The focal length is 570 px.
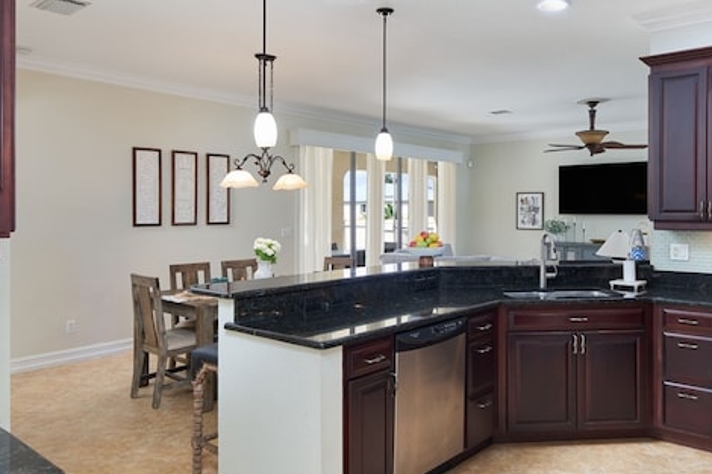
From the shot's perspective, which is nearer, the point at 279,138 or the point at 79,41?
the point at 79,41

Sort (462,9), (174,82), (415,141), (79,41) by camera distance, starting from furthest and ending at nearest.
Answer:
(415,141) → (174,82) → (79,41) → (462,9)

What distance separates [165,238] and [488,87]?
379 cm

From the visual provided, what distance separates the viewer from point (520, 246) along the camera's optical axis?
9.59 metres

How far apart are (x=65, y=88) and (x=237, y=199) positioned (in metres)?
2.05

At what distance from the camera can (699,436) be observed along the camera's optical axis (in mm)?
3344

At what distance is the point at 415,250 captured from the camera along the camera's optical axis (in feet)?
16.0

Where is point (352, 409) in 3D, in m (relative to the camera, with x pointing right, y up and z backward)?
(-0.01, -0.75, -2.53)

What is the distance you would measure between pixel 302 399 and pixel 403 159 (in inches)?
276

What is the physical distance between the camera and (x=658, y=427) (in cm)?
352

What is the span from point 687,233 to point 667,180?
0.45 m

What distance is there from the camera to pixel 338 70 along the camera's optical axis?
5436mm

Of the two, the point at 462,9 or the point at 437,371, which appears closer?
the point at 437,371

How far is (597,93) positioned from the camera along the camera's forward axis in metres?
6.33

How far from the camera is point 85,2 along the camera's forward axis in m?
3.75

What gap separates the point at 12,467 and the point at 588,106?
23.3 ft

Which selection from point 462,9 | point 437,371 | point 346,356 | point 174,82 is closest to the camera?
point 346,356

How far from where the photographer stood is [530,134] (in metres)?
9.36

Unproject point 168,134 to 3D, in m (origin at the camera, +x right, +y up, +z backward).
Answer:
(-1.95, 1.09, -6.11)

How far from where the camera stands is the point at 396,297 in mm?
3652

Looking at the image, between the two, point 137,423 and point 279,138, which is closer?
point 137,423

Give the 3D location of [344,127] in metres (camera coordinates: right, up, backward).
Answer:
(-0.15, 1.52, -7.90)

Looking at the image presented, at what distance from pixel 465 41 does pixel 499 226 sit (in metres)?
5.82
